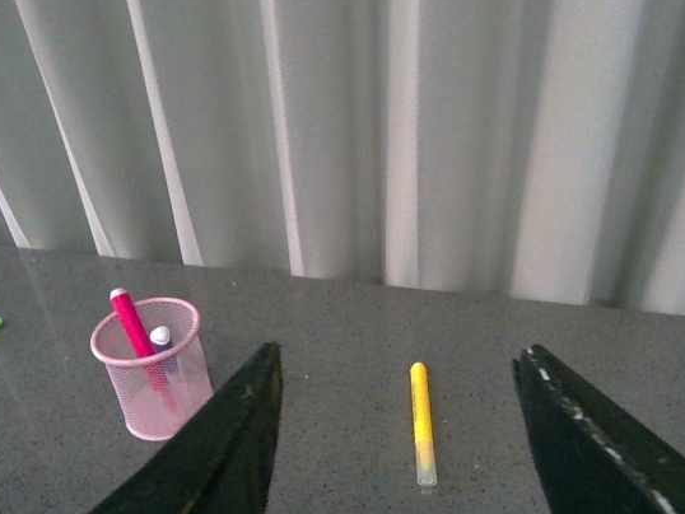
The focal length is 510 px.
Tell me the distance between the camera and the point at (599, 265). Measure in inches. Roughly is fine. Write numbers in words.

Twenty-five inches

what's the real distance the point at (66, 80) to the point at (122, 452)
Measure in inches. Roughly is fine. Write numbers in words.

Eighteen inches

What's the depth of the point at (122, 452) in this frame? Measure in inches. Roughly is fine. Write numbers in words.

Eighteen inches

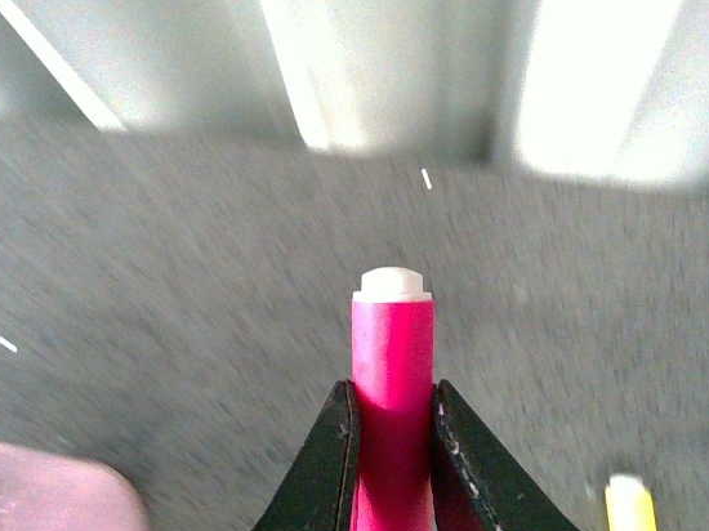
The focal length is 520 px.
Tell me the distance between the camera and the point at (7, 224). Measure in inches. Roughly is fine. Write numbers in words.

Thirteen inches

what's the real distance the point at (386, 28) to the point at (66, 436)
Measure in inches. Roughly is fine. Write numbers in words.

Ten inches

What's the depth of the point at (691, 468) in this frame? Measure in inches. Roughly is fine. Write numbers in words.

Eight inches

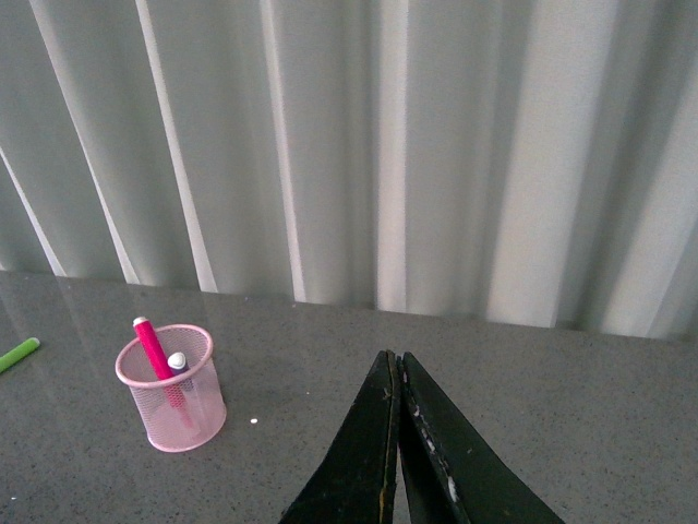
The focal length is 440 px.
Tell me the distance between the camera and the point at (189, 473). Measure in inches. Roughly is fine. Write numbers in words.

Sixteen inches

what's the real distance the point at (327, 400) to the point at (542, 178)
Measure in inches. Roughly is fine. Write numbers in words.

Fourteen inches

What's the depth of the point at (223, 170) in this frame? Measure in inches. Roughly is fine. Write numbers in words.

Twenty-four inches

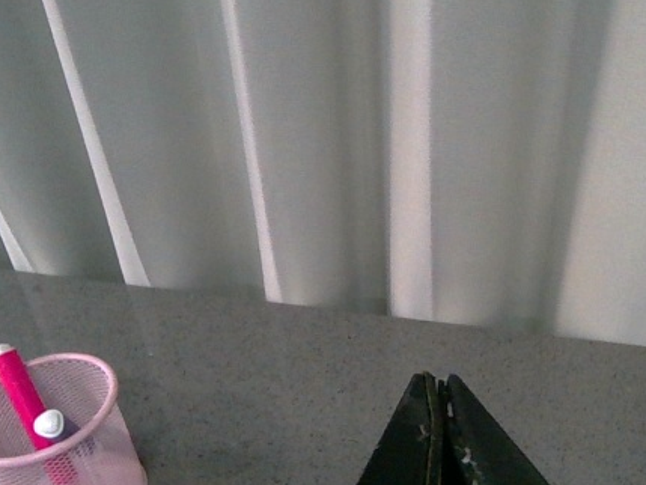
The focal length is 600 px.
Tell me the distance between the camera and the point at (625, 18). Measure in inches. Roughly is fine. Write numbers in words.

Sixteen inches

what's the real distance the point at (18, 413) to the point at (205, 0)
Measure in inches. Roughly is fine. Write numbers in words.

Fourteen inches

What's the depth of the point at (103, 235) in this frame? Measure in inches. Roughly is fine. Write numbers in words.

Twenty-seven inches

